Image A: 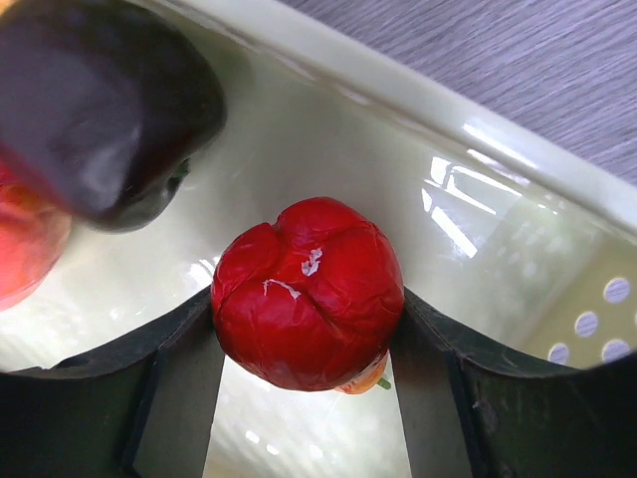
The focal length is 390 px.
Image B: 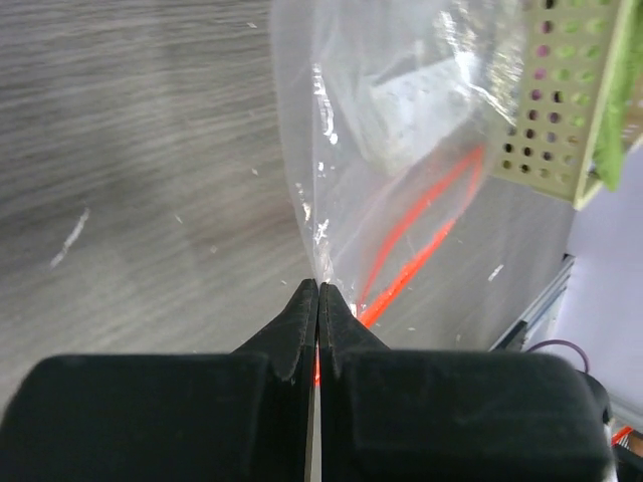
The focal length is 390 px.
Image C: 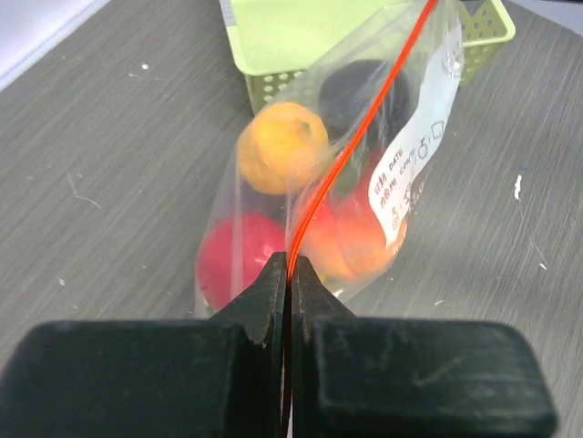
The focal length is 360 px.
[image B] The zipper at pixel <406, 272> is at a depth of 32.4 centimetres.
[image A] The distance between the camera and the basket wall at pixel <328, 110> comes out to 13.7 centimetres.
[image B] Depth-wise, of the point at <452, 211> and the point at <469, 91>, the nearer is the point at <469, 91>.
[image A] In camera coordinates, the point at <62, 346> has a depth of 19.0 centimetres.
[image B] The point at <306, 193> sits 21.6 centimetres from the camera.
